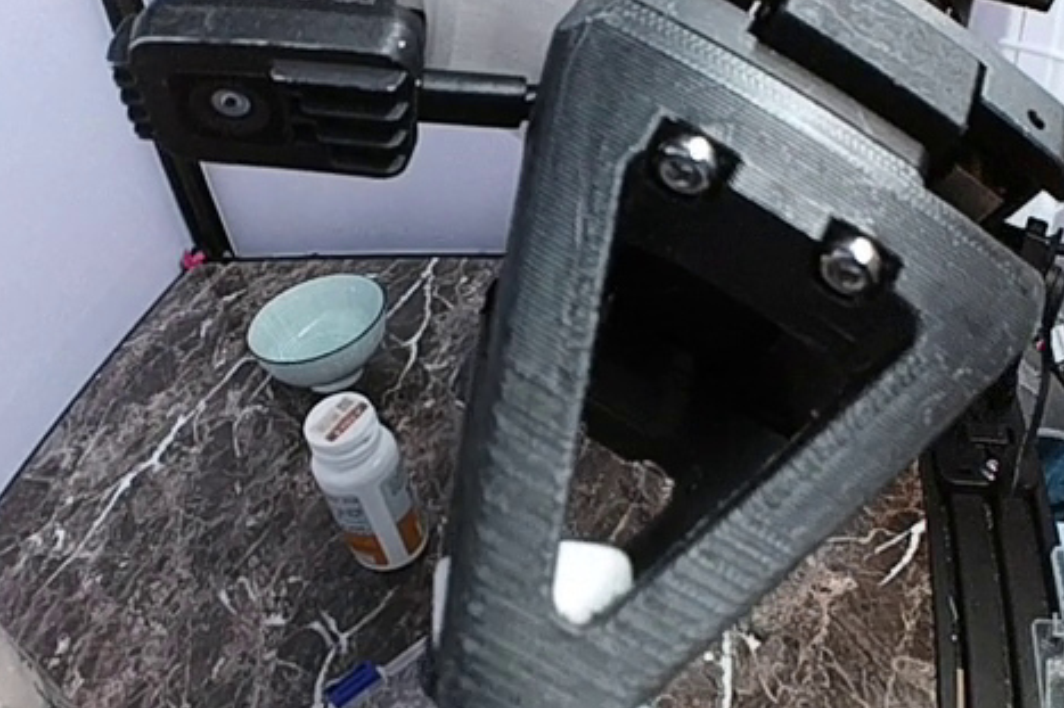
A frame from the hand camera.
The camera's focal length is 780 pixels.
the white pill bottle located at x=358, y=467 depth estimate:
41cm.
the white pill bottle located at x=358, y=467 width (real):
5cm.
